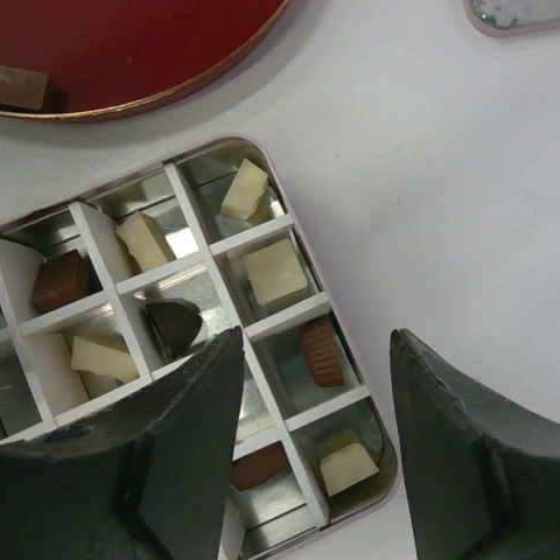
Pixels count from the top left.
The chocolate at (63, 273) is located 6.2 inches from the end effector's fingertips.
